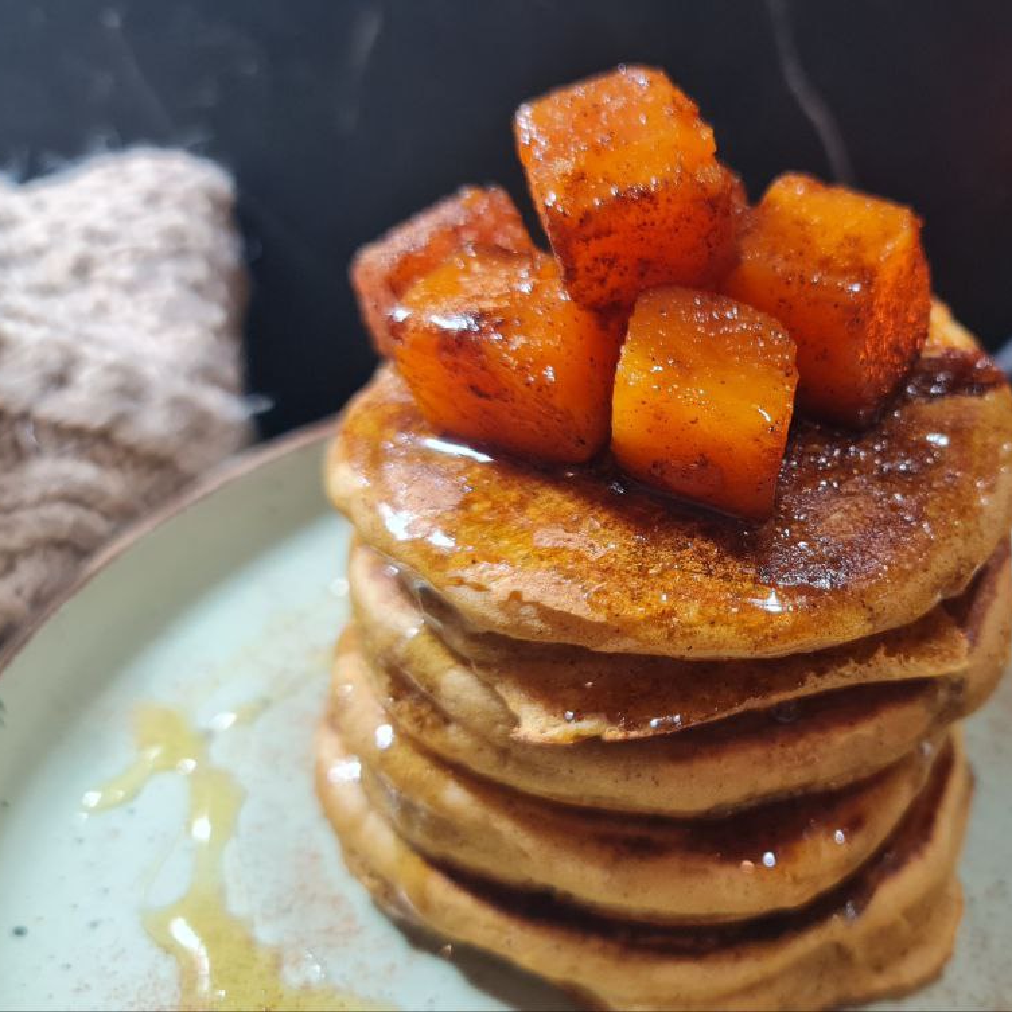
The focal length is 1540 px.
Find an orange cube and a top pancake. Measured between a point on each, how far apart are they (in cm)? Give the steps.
Orange cube: at (837, 291), depth: about 21.9 cm
Top pancake: at (684, 555), depth: about 21.3 cm
Offset across the image: about 4.3 cm
Depth offset = 21.9 - 21.3 = 0.6 cm
Straight-line distance = sqrt(offset across the image^2 + depth offset^2) = sqrt(4.3^2 + 0.6^2) = 4.3 cm
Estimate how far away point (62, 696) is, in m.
0.275
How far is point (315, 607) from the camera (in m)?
0.309
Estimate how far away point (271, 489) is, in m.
0.325
